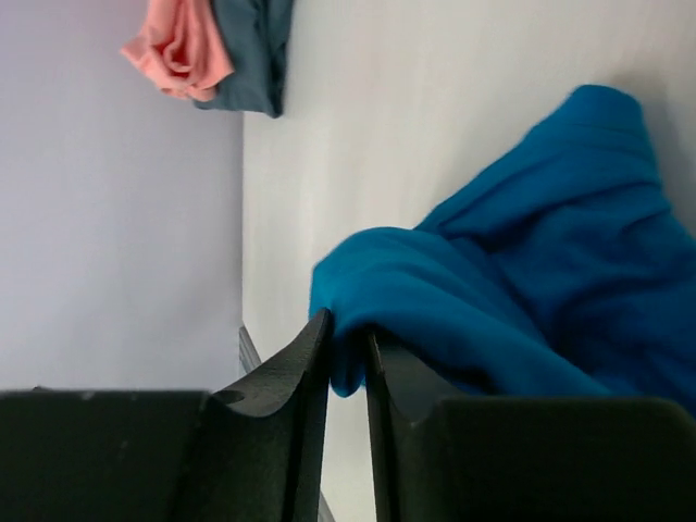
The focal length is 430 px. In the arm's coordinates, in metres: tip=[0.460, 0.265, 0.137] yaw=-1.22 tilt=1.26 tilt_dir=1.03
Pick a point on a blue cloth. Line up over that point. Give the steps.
Blue cloth: at (547, 280)
Where the gripper would land: (579, 290)
Offset right in the image ≈ 0.017 m, after correcting for the viewing angle (in raw pixels, the point is left of the landing spot)
Offset up in the image ≈ 0.009 m
Image right, in the arm's axes = (cos(yaw), sin(yaw)) = (cos(-1.22), sin(-1.22)) = (0.344, -0.939)
Image up, in the arm's axes = (-sin(yaw), cos(yaw)) = (0.939, 0.344)
Move = offset right · image right + offset up · image up = 0.017 · (0.344, -0.939) + 0.009 · (0.939, 0.344) = (0.014, -0.013) m
Goal = tip + move = (0.460, 0.265) + (0.014, -0.013) = (0.474, 0.252) m
Length of the move = √(0.014² + (-0.013)²) = 0.019 m
Lined up already (within 0.02 m)? 0.019 < 0.02, so yes
